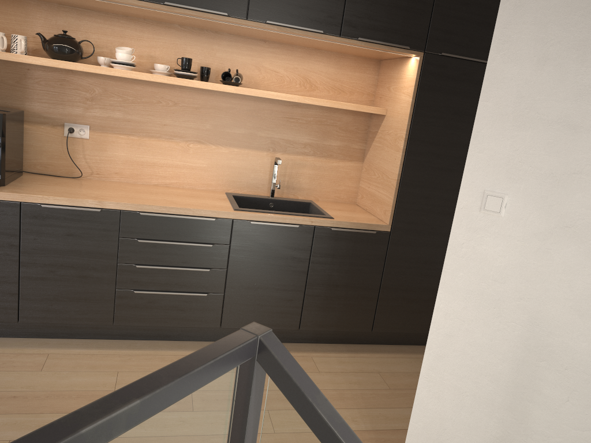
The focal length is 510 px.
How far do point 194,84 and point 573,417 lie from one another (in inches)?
99.0

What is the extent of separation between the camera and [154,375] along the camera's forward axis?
0.92 meters

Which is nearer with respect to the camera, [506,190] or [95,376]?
[506,190]

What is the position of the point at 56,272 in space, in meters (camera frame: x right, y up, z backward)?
(-1.32, -0.28, -2.82)

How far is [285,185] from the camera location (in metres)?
3.61

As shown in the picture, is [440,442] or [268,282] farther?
[268,282]

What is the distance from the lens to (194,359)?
0.99m

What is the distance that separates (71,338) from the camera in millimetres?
2980

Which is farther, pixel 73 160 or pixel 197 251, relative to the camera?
pixel 73 160

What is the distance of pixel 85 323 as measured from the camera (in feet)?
9.60

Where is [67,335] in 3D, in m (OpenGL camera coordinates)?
(-1.32, -0.66, -2.97)

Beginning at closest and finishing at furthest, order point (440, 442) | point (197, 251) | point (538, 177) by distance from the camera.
point (538, 177), point (440, 442), point (197, 251)

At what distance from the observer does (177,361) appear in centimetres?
98

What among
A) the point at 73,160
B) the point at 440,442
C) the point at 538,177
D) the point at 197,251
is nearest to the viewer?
the point at 538,177

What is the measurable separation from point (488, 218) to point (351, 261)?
1.49 m

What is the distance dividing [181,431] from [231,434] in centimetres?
23

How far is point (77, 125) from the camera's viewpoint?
3.19 meters

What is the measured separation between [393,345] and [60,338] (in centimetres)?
210

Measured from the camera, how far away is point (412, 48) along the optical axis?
2.96 m

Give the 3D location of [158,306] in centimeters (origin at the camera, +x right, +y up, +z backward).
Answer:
(-80, -50, -300)

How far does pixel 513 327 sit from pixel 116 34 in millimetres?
2739

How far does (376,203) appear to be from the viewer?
343cm

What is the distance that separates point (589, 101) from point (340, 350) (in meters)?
2.20
